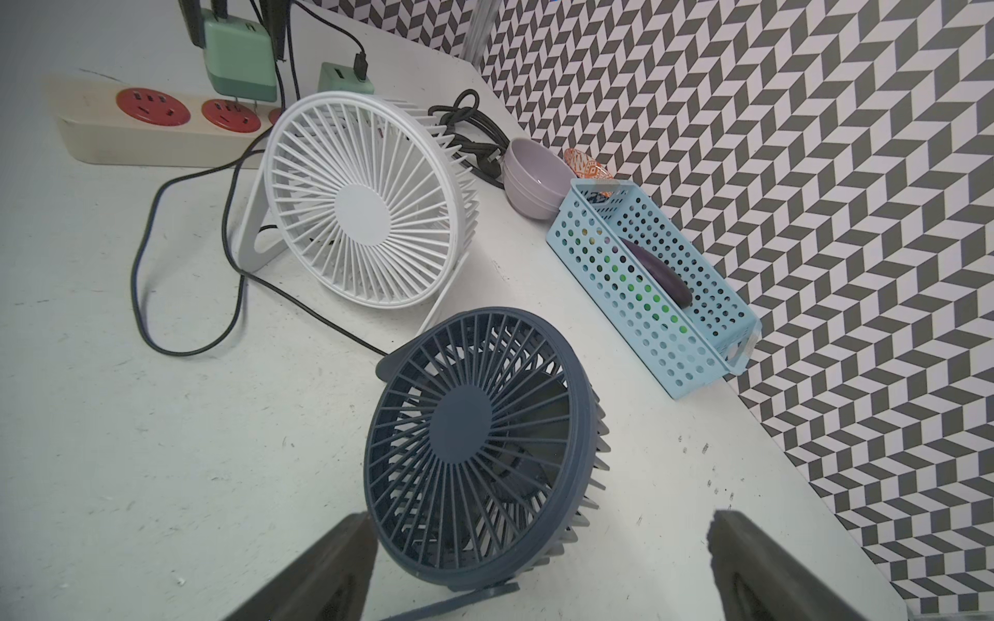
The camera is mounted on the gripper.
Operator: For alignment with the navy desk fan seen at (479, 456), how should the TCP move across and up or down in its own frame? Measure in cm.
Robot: To line the gripper up with the navy desk fan seen at (479, 456) in its own frame, it should move 2.1 cm left and 3.0 cm down.
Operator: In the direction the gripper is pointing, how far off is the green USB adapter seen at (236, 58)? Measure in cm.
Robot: The green USB adapter seen at (236, 58): 25.6 cm.
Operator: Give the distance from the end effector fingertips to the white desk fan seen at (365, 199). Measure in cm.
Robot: The white desk fan seen at (365, 199) is 20.7 cm away.
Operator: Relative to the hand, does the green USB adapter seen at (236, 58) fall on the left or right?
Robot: Going by the photo, left.
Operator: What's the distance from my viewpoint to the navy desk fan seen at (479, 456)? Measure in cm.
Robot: Close to 15.3 cm.
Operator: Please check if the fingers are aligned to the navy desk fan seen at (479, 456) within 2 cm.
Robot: No
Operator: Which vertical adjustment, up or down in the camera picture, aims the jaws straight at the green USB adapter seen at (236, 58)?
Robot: It has to go up to point at the green USB adapter seen at (236, 58).
